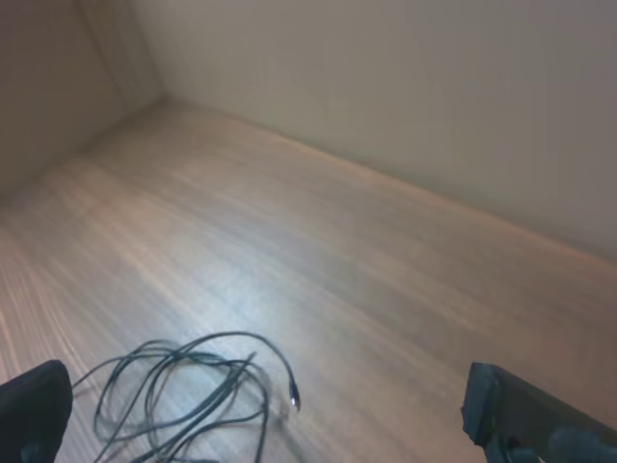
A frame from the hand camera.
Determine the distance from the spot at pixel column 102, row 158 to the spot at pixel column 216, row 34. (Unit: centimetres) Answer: I get 38.0 cm.
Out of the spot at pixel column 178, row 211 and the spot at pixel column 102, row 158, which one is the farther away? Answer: The spot at pixel column 102, row 158 sits farther back.
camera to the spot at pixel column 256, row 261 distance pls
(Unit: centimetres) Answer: 61.8 cm from the camera.
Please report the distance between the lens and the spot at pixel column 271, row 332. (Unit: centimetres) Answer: 52.9 cm, roughly.
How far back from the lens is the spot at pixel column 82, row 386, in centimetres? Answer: 51.3 cm from the camera.
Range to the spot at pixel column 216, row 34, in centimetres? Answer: Roughly 78.6 cm from the viewpoint.
